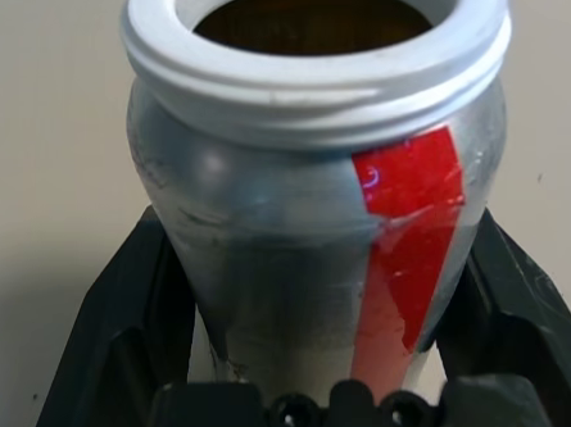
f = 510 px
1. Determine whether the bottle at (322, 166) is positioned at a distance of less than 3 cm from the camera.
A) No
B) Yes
A
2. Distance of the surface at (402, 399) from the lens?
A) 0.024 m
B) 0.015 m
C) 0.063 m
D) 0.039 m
C
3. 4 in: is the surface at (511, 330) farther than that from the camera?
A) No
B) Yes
A
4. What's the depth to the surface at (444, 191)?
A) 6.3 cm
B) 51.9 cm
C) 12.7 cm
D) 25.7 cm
A
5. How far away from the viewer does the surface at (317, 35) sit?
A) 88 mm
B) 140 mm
A
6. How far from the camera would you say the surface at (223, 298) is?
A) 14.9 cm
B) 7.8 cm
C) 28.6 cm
B
